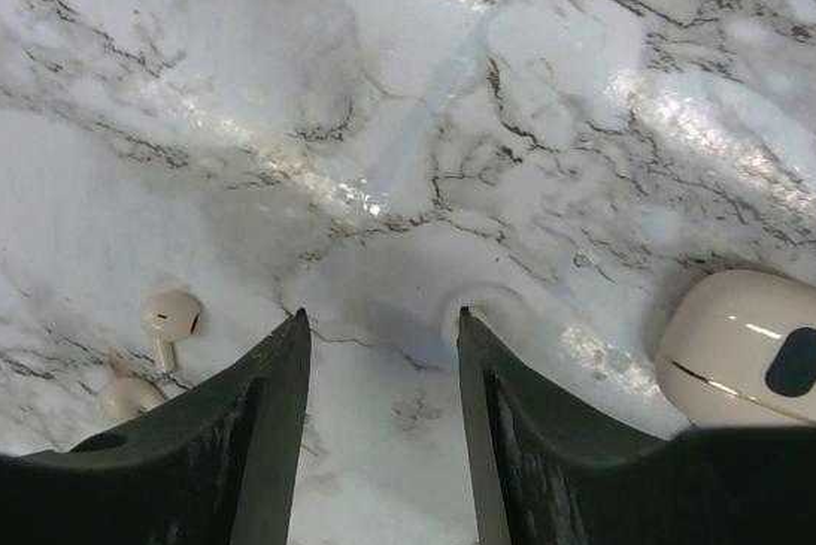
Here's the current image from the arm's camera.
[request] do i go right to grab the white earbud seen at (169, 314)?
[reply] Nope
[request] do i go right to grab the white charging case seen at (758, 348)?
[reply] Yep
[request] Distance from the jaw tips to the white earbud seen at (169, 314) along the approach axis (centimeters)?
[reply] 2.3 cm
